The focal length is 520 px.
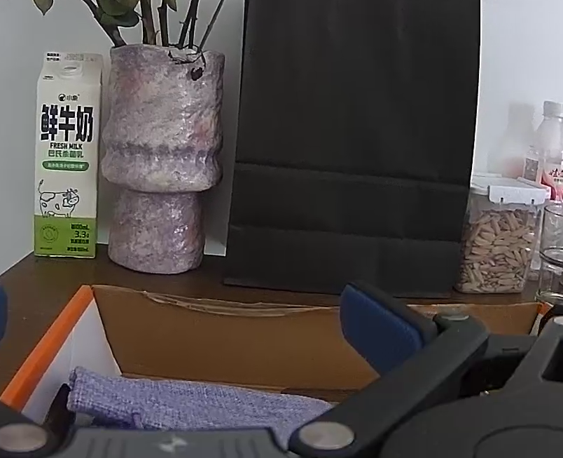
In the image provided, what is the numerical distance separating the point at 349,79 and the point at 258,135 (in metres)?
0.109

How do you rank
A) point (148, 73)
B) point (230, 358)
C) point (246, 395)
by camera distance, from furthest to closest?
point (148, 73), point (230, 358), point (246, 395)

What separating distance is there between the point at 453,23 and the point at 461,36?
0.015 metres

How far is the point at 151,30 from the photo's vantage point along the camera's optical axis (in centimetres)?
47.3

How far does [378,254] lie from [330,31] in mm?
234

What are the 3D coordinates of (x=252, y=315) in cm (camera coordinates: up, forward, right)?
(-5.5, 33.1, -1.7)

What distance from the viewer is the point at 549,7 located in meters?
0.597

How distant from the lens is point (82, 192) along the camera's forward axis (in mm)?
543

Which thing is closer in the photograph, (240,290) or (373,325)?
(373,325)

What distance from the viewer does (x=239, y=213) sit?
1.745ft

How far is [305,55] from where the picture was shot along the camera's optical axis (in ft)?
1.670

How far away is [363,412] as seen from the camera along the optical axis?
73 millimetres

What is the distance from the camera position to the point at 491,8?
595 millimetres

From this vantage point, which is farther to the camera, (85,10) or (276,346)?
(85,10)

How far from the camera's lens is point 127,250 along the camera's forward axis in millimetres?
550

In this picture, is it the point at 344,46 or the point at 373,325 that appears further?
the point at 344,46

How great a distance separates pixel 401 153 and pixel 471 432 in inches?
18.98

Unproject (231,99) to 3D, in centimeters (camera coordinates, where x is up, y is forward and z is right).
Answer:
(14.4, 57.0, -5.4)

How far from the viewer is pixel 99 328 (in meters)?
0.313

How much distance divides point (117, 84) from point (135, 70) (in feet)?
0.099

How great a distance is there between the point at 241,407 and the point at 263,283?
12.22 inches

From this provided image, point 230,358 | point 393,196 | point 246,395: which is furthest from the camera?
point 393,196

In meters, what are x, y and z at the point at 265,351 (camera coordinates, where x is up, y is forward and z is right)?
(-0.081, 0.339, -0.009)
